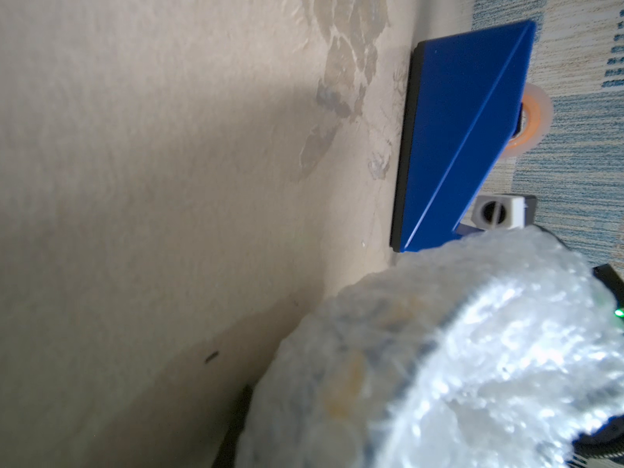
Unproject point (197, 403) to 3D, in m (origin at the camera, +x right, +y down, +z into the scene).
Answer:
(-0.031, 0.043, 0.069)

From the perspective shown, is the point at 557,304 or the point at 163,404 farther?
the point at 557,304

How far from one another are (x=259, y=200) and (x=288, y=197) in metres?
0.014

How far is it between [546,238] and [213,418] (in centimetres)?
12.1

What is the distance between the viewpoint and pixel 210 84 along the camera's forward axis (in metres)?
0.056

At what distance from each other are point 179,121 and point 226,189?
19 mm

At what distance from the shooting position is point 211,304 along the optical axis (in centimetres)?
6.7

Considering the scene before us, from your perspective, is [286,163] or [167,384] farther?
[286,163]

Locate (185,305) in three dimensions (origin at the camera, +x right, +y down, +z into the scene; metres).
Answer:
(-0.031, 0.016, 0.061)

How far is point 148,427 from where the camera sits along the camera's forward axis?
0.058 meters

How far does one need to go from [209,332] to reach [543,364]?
4.01 inches

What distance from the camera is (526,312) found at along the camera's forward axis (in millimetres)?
82

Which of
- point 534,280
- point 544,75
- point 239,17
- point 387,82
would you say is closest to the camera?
point 239,17

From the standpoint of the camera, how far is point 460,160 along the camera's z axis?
207 mm

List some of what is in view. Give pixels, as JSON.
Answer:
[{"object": "bowl", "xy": [343, 376]}]

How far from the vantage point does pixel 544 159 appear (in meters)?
0.556

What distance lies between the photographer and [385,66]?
0.146m

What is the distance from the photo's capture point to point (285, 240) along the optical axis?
0.298 feet
